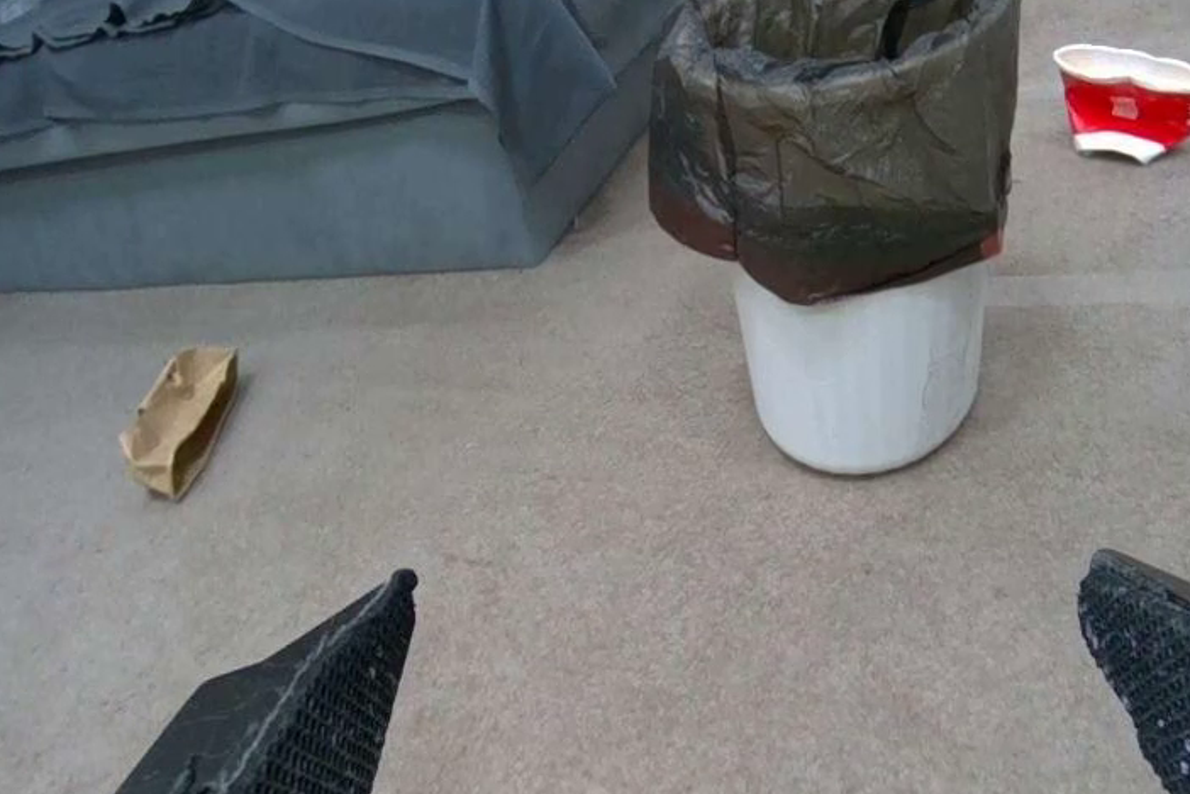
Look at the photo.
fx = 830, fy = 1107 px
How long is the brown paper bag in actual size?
It comes to about 19.1 cm.
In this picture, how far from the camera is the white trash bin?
Depth: 66.1 cm.
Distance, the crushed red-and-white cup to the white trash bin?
I get 53.7 cm.
